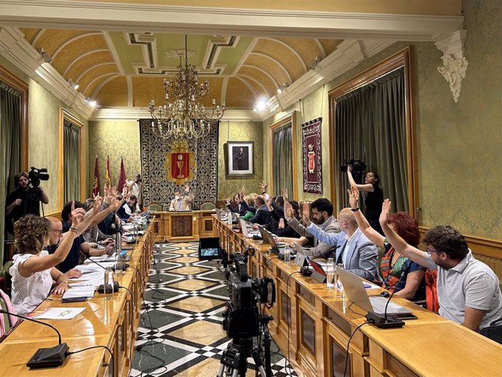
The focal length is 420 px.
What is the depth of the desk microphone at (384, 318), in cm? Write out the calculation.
Edge pixels: (363, 323), (404, 322)
Real span parallel to the image plane ≈ 20.0 cm
Apparent span = √((404 − 363)² + (323 − 322)²) = 41 px
Depth = focal length × real span ÷ apparent span = 420 × 20.0 ÷ 41 = 204.9 cm
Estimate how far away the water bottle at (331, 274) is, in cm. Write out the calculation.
Edge pixels: (330, 257), (331, 288)
Real span parallel to the image plane ≈ 21.5 cm
Apparent span = √((331 − 330)² + (288 − 257)²) = 31 px
Depth = focal length × real span ÷ apparent span = 420 × 21.5 ÷ 31 = 291.3 cm
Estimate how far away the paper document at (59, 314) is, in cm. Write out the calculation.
Edge pixels: (33, 317), (85, 308)
Real span parallel to the image plane ≈ 31.4 cm
Apparent span = √((85 − 33)² + (317 − 308)²) = 53 px
Depth = focal length × real span ÷ apparent span = 420 × 31.4 ÷ 53 = 248.8 cm
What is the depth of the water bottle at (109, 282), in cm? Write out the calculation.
Edge pixels: (110, 267), (107, 298)
Real span parallel to the image plane ≈ 21.0 cm
Apparent span = √((110 − 107)² + (298 − 267)²) = 31 px
Depth = focal length × real span ÷ apparent span = 420 × 21.0 ÷ 31 = 284.5 cm
